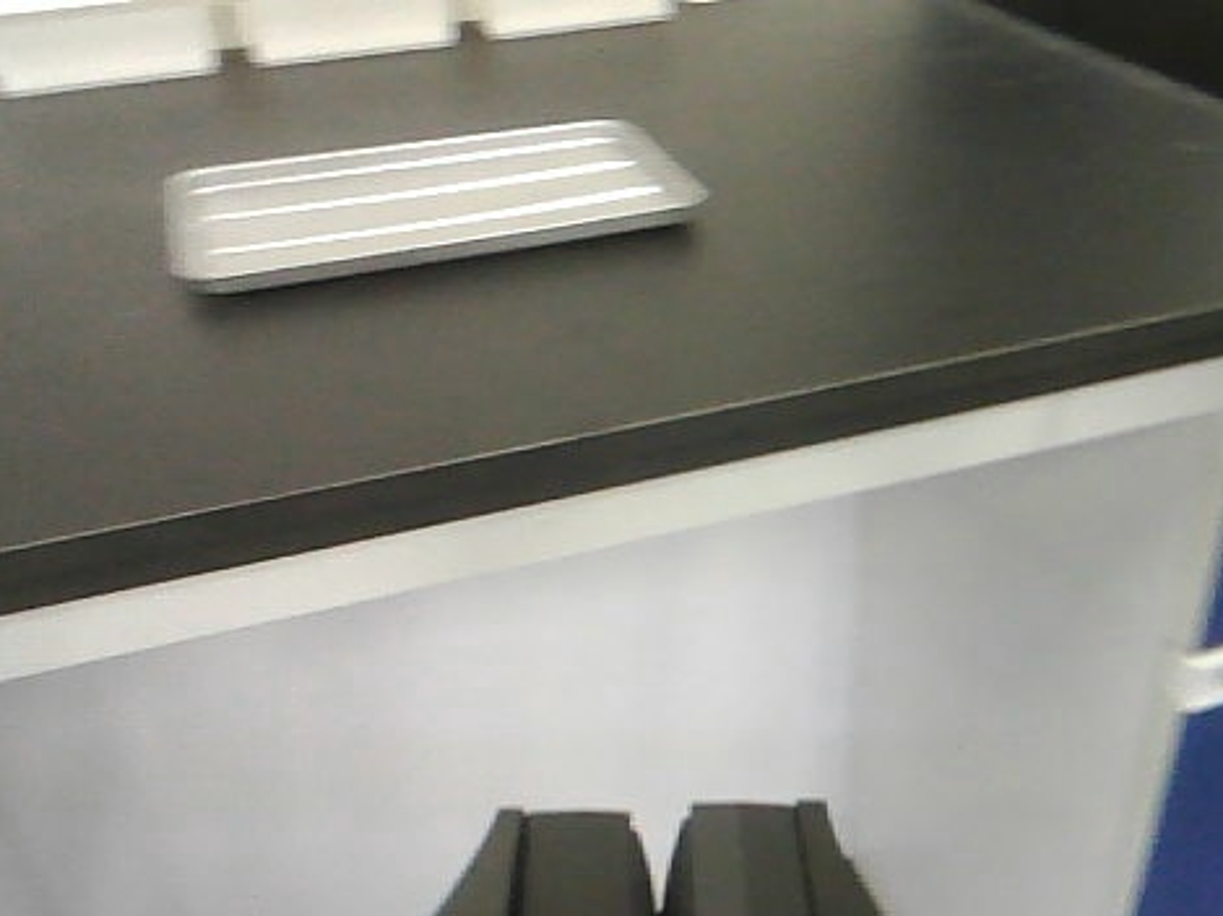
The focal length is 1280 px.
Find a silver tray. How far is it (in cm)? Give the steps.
Pixel: (326, 214)
Endpoints: (169, 236), (682, 169)
Span in the image = √((682 − 169)² + (236 − 169)²) = 517 px
True span ≈ 25.1 cm
Depth = focal length × true span / span in the image = 1280 × 25.1 / 517 = 62.1 cm
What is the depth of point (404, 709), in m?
0.954
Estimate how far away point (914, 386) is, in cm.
48.6
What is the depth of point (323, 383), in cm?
48.8
